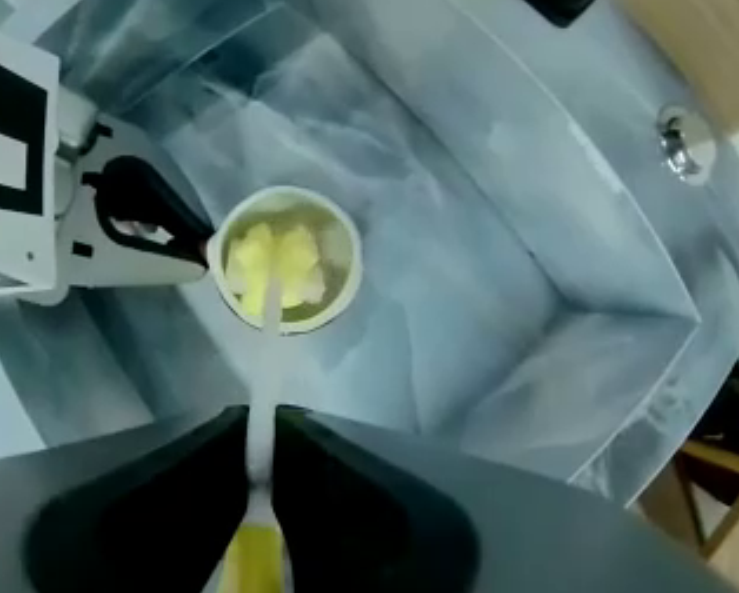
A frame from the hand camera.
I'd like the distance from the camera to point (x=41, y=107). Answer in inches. Looks like 3.0 inches.
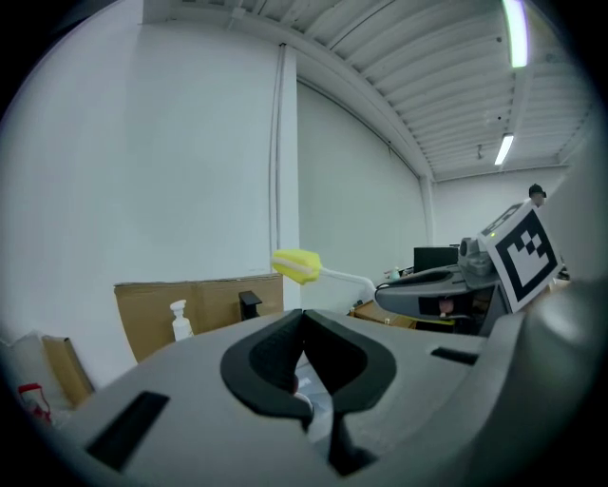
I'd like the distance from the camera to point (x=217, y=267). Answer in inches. Looks like 18.3 inches.
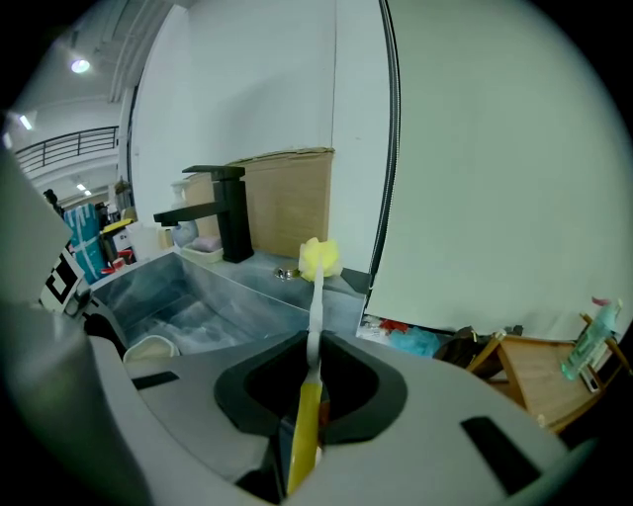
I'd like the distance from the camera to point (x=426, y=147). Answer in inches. Looks like 11.2 inches.
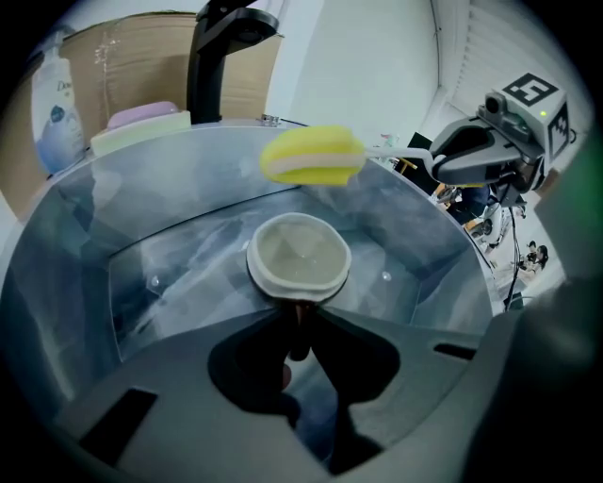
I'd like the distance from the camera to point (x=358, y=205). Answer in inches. Looks like 10.4 inches.
